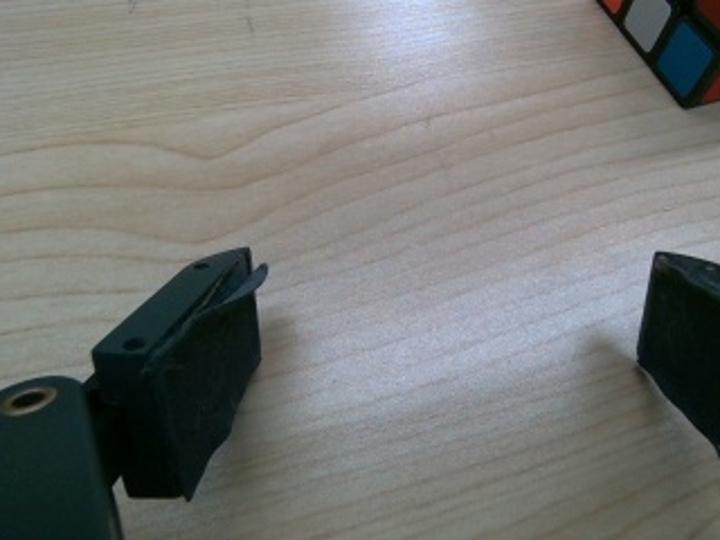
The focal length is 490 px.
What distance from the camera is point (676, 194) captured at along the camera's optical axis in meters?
0.117

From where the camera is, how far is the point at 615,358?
0.325 ft

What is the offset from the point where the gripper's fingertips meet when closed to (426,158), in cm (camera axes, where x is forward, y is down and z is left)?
(1.4, -3.6, 0.2)

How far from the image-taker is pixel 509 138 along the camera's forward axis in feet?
0.419

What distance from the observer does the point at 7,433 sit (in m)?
0.058

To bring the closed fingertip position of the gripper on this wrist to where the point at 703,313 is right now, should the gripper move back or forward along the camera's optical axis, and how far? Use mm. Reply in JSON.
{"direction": "back", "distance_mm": 42}

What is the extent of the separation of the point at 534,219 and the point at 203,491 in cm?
9.2

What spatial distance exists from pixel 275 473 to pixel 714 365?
0.077 m

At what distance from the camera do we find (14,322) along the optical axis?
111mm

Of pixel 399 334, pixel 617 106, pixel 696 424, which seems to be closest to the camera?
pixel 696 424

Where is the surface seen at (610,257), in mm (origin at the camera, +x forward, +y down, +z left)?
(110, -3, -59)

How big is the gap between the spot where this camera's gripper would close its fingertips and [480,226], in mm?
21

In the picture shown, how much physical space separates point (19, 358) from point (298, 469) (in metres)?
0.063

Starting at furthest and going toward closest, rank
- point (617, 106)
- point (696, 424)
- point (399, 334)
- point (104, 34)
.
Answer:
point (104, 34), point (617, 106), point (399, 334), point (696, 424)

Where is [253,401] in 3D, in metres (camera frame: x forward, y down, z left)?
(0.100, 0.026, 0.021)

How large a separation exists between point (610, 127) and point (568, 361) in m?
0.069

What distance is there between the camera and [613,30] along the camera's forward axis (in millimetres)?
145

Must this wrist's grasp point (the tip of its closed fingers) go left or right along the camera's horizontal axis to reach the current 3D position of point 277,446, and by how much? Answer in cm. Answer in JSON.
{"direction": "left", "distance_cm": 3.5}

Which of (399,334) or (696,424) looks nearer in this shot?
(696,424)

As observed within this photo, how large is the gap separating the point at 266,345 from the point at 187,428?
36 millimetres

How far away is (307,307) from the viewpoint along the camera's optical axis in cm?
10.9

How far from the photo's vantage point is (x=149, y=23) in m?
0.155

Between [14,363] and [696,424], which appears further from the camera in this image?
[14,363]

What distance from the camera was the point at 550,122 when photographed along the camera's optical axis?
129 millimetres

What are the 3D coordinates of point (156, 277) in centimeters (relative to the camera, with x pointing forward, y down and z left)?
(11.4, 0.2, 4.5)

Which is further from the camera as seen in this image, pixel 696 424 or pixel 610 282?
pixel 610 282
